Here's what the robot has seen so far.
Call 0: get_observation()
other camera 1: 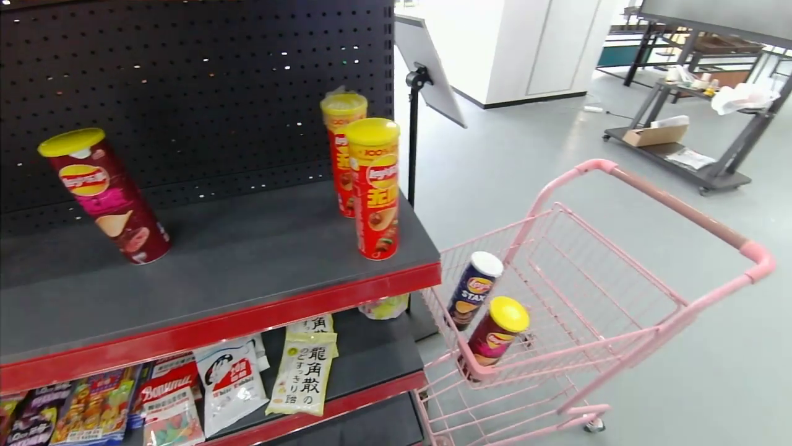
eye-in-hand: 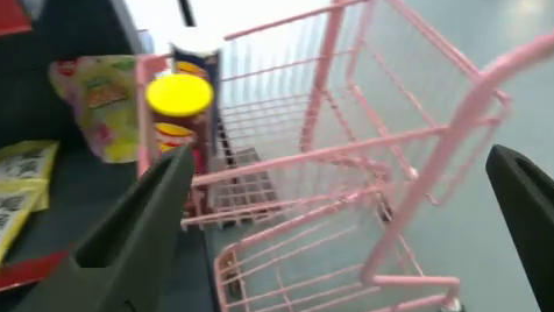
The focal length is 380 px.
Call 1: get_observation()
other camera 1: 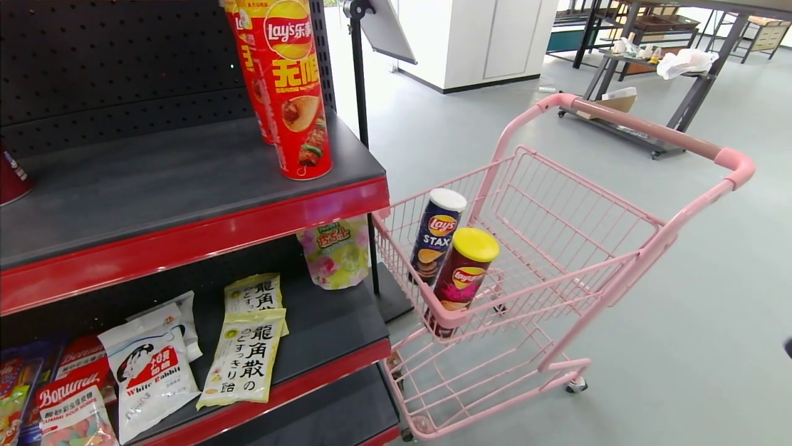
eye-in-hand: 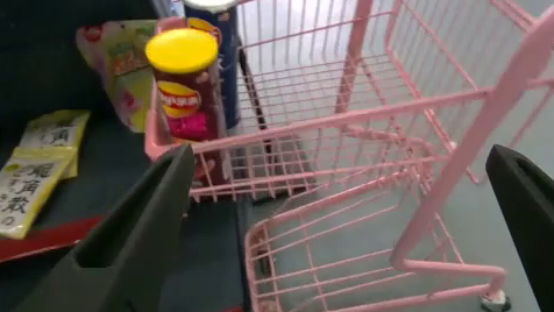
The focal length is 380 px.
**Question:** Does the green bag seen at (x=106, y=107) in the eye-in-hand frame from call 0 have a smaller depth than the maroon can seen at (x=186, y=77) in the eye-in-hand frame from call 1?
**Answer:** No.

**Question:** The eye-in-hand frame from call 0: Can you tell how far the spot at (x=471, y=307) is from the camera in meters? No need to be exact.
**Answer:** 1.09 m.

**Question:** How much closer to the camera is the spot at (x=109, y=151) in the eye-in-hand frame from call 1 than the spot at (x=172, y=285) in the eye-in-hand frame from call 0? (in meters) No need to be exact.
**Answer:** 0.25 m.

